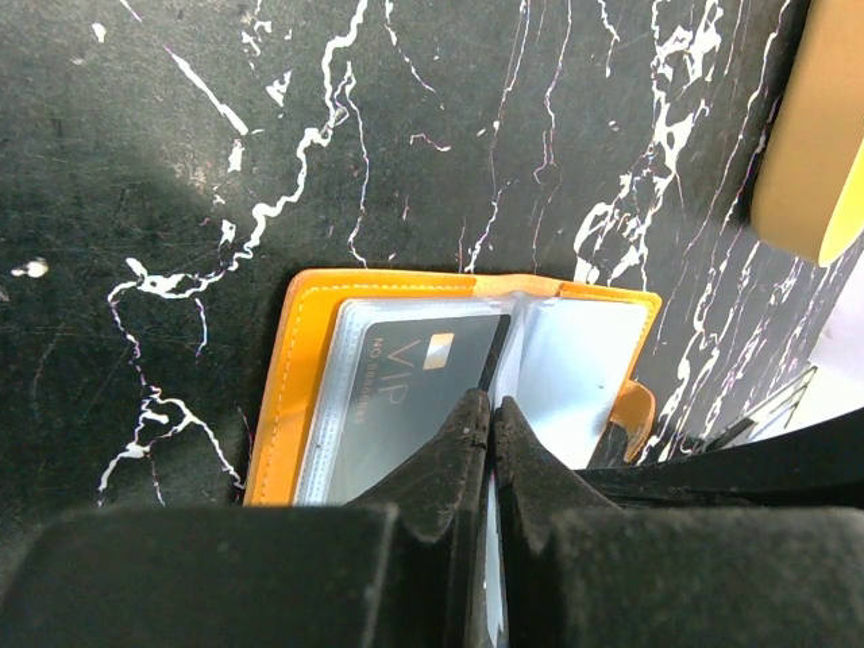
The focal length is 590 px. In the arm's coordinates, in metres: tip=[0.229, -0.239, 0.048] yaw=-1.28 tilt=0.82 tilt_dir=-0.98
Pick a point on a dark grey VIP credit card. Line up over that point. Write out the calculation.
Dark grey VIP credit card: at (427, 358)
Going straight down, the gripper lands at: (429, 356)
Offset right in the picture ~ 0.000 m
Offset up in the picture ~ 0.000 m
Picture right, in the arm's axes = (cos(yaw), sin(yaw)) = (cos(-1.28), sin(-1.28)) = (0.287, -0.958)
Picture up, in the arm's axes = (-sin(yaw), cos(yaw)) = (0.958, 0.287)
Move = offset right * picture right + offset up * picture up = 0.000 * (0.287, -0.958) + 0.000 * (0.958, 0.287) = (0.000, 0.000) m
New position = tip + move = (0.229, -0.239) + (0.000, 0.000) = (0.229, -0.239) m
Distance to move = sqrt(0.000**2 + 0.000**2) = 0.000 m
Lined up already (within 0.02 m)? 0.000 < 0.02, so yes
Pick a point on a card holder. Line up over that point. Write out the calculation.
Card holder: at (510, 334)
Going straight down, the gripper lands at: (429, 356)
Offset right in the picture ~ 0.032 m
Offset up in the picture ~ -0.009 m (as if seen from straight overhead; perspective puts the point's pixel above the landing spot)
Picture right, in the arm's axes = (cos(yaw), sin(yaw)) = (cos(-1.28), sin(-1.28)) = (0.287, -0.958)
Picture up, in the arm's axes = (-sin(yaw), cos(yaw)) = (0.958, 0.287)
Move = offset right * picture right + offset up * picture up = 0.032 * (0.287, -0.958) + (-0.009) * (0.958, 0.287) = (0.001, -0.033) m
New position = tip + move = (0.229, -0.239) + (0.001, -0.033) = (0.230, -0.272) m
Distance to move = sqrt(0.001**2 + (-0.033)**2) = 0.033 m
Lined up already (within 0.02 m)? 0.033 >= 0.02, so no
